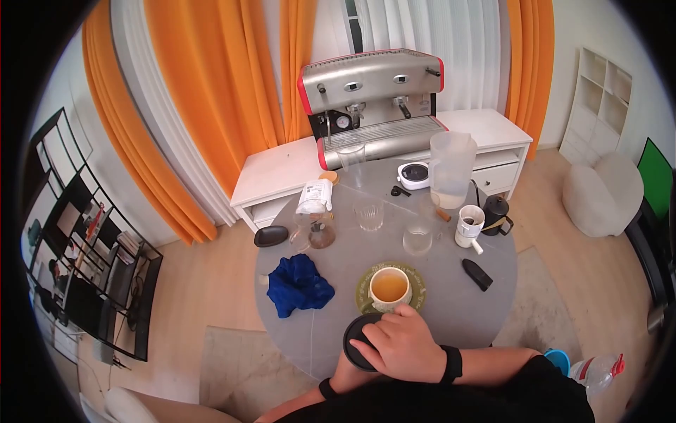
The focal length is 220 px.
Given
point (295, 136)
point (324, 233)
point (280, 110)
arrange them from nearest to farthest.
1. point (324, 233)
2. point (280, 110)
3. point (295, 136)

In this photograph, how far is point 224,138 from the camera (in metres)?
1.01

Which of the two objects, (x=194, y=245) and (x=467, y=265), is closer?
(x=467, y=265)

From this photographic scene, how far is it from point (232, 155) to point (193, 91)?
0.47 metres

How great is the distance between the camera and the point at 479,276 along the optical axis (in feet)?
1.48

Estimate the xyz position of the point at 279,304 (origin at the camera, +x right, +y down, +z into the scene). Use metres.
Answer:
(-0.183, 0.212, 0.477)

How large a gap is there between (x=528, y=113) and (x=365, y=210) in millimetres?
1551

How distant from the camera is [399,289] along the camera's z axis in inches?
17.94

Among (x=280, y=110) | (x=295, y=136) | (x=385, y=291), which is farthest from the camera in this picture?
(x=295, y=136)

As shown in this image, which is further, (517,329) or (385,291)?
(517,329)

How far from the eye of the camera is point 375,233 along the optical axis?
0.61 metres

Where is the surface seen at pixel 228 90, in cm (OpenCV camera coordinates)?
(-68.3, -68.3, 88.2)

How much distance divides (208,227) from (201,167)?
24.70 inches

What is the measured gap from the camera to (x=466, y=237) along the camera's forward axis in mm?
495

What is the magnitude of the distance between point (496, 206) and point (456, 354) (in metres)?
0.41

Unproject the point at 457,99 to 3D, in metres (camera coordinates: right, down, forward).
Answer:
(0.696, -0.802, 1.206)

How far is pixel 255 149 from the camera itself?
1219mm

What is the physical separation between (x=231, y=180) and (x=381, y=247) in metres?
1.11

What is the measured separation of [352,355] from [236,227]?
171.3 centimetres

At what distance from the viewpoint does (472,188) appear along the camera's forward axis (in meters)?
0.64

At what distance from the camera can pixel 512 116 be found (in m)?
1.15

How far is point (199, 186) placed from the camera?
1262 millimetres

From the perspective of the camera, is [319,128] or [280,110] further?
[280,110]
